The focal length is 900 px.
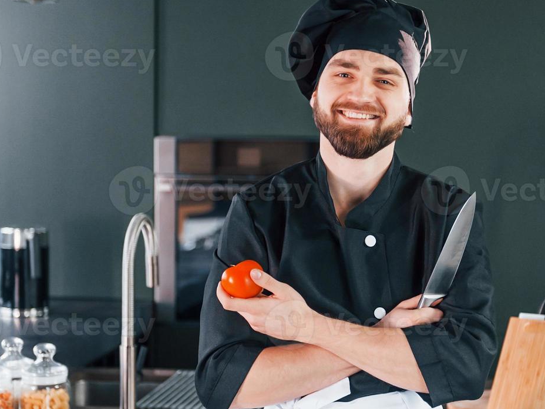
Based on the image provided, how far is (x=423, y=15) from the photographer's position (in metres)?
1.25

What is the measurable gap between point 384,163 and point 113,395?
1.12 m

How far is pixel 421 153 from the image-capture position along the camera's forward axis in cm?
283

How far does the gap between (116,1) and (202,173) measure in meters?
0.61

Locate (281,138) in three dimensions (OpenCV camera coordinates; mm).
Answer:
(27, -207, 2851)

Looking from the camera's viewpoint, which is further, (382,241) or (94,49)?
(94,49)

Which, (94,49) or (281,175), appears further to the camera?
(94,49)

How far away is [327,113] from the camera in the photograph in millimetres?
1163

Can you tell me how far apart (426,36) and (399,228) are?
28cm

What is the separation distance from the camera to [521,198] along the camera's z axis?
2770mm

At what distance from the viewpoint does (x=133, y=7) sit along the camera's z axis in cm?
289

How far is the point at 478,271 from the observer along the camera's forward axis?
120cm

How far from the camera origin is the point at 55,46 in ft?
9.65

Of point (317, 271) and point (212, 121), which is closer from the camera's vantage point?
point (317, 271)

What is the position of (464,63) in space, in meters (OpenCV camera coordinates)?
(0.60, -0.44, 2.79)

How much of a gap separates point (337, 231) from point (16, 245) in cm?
163

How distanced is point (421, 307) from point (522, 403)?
47 centimetres

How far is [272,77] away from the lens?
284 cm

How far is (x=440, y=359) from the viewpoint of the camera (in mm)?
1128

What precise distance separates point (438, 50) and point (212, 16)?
0.72 metres

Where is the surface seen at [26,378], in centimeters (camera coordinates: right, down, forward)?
(-44, 31, 163)
